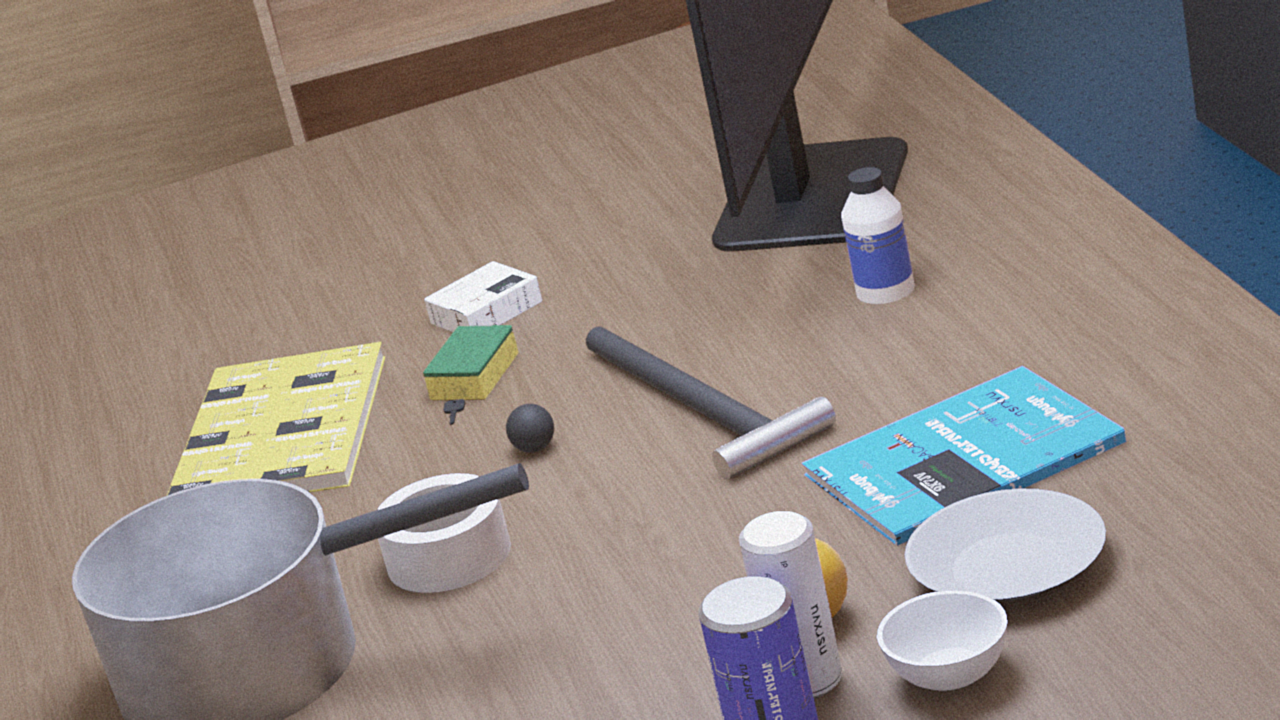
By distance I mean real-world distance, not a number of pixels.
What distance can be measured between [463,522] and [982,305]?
54.6 cm

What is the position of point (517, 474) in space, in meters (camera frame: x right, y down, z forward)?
(-0.093, 0.087, 2.121)

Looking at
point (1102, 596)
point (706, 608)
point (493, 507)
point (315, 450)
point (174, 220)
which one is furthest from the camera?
point (174, 220)

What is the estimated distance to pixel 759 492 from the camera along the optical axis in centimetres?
230.6

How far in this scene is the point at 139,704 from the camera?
2153 mm

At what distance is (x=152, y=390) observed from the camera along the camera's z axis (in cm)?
270.9

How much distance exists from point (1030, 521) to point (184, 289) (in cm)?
108.8

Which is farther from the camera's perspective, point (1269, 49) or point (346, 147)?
point (1269, 49)

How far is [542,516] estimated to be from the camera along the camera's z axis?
2.344m

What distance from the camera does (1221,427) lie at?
2249mm

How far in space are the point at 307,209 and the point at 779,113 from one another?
2.011 ft

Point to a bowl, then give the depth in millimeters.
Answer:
(943, 638), 2050 millimeters

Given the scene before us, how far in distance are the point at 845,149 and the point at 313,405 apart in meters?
0.635

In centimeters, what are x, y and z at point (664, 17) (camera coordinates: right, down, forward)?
(3.4, -47.6, 389.1)

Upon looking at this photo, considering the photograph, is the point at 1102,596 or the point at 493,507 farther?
the point at 493,507

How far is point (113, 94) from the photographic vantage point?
15.107ft

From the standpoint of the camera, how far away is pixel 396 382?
261.8 centimetres

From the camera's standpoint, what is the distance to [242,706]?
2.133 meters
